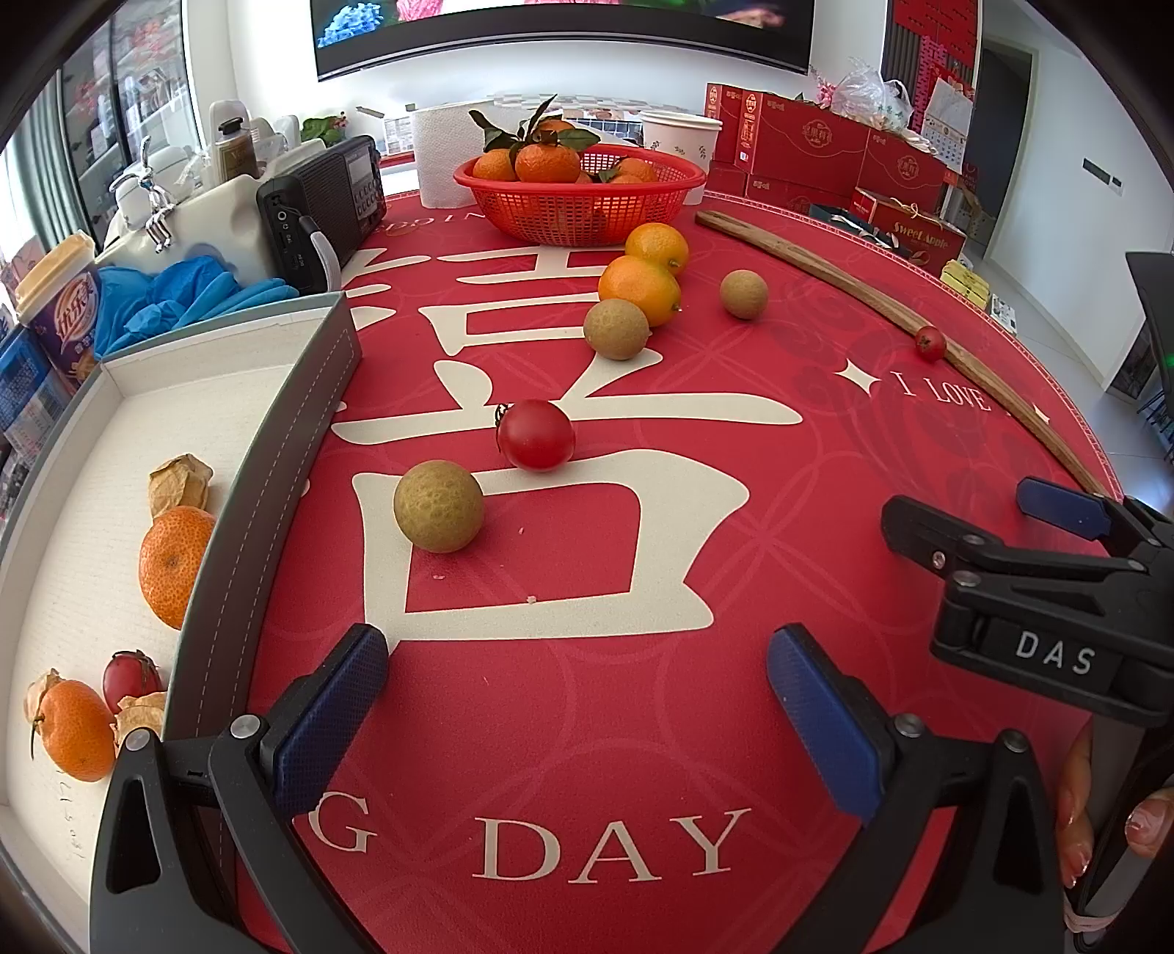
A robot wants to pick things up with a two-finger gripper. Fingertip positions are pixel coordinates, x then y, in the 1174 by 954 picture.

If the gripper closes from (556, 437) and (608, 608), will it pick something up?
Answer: No

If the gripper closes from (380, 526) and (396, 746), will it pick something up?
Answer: No

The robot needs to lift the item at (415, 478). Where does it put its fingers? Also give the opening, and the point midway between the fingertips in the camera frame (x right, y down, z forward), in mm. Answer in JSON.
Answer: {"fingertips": [[373, 556], [519, 492]], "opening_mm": 48, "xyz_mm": [-38, 6, 127]}

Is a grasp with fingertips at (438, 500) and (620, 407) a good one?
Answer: No

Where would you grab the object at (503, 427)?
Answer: [[458, 441], [616, 462]]

